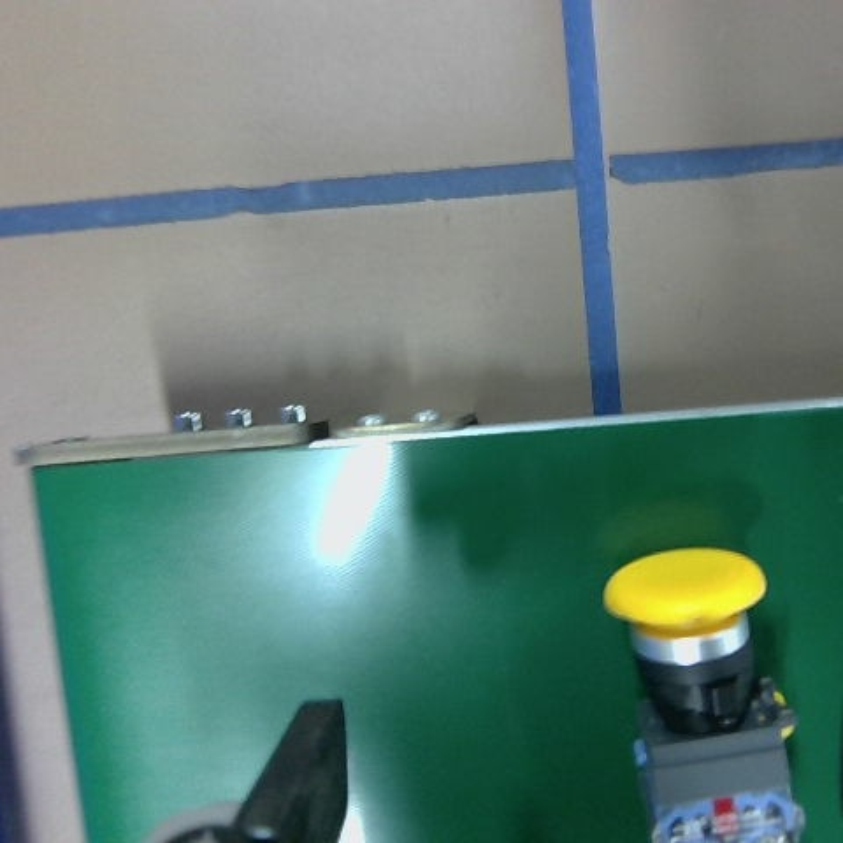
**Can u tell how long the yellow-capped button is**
Around 4.2 cm.

